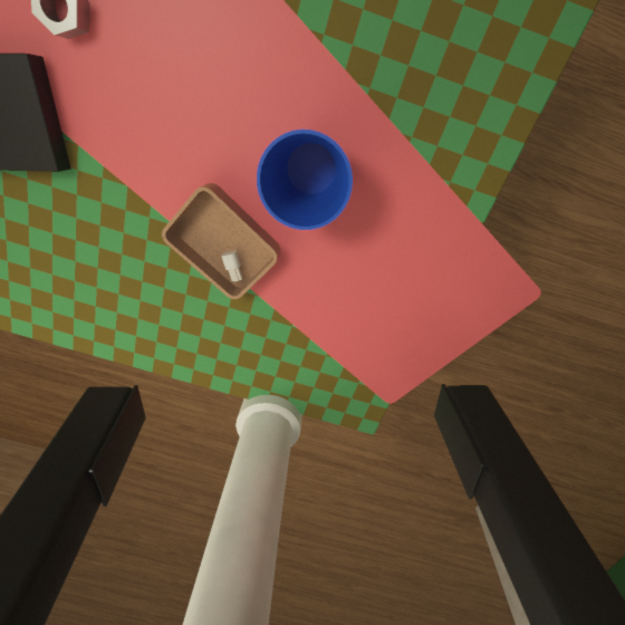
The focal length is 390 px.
Input: what is distance between the nut located at x=73, y=21 and the cup located at x=304, y=179
I need it in mm. Answer in a sentence.
Output: They're about 239 millimetres apart.
Input: Please give distance of the plug located at x=232, y=265 from the tray located at x=220, y=237. I need it in mm. Answer in a sentence.
Output: It's about 34 millimetres.
Input: What's the 3D distance point x=7, y=301 to point x=463, y=54 (mm)? Tell me briefly.
Output: ~587 millimetres
Input: Estimate the camera's range to the nut located at x=73, y=21. I need it in mm. Tell me briefly.
Output: 338 millimetres, roughly.
Input: How far is the plug located at x=232, y=265 from me, looking through this camera (mm)? Answer in a sentence.
Output: I'd say 435 millimetres.
